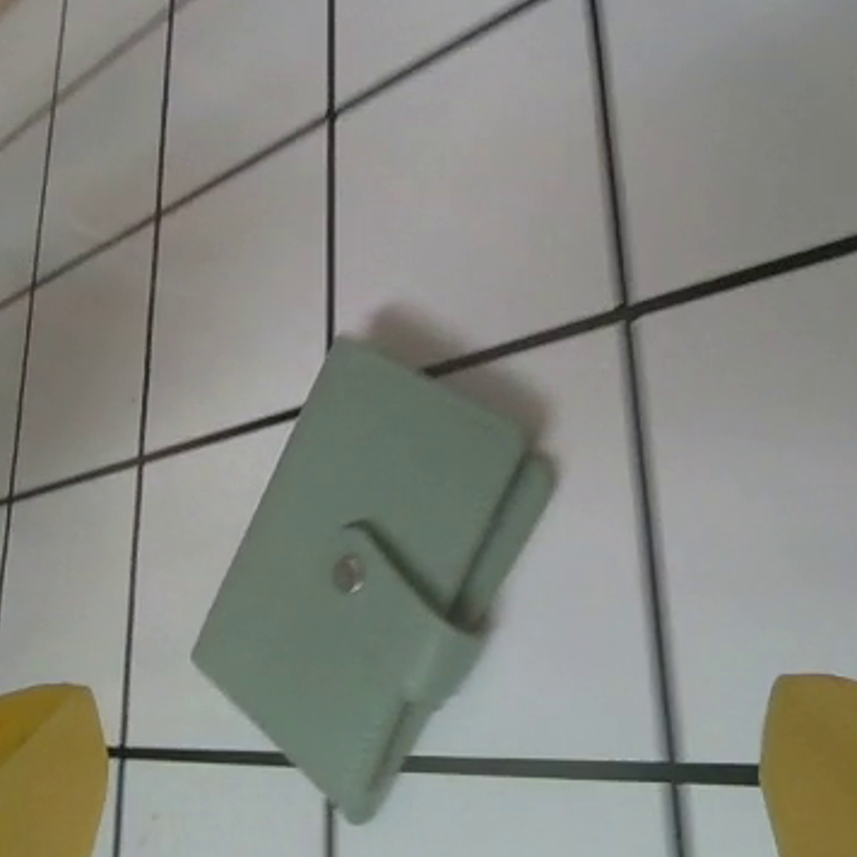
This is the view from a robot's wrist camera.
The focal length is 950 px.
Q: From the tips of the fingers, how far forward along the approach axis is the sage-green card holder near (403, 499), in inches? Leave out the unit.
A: 5.3
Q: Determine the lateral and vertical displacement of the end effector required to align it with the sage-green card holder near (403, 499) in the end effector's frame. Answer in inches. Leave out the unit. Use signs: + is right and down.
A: (-0.2, 2.5)
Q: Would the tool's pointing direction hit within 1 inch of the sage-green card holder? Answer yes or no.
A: No.
